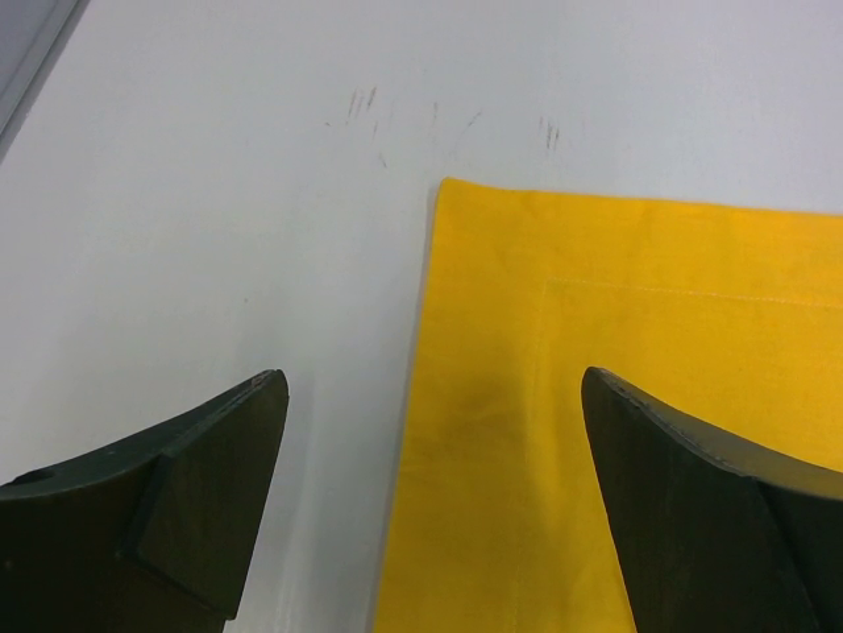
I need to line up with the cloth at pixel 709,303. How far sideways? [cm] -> For the fingers to line up with the cloth at pixel 709,303, the hand should shift 11.0 centimetres right.
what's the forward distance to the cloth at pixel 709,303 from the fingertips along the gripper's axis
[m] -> Only counting the approach direction, the cloth at pixel 709,303 is forward of the fingertip plane by 0.054 metres.
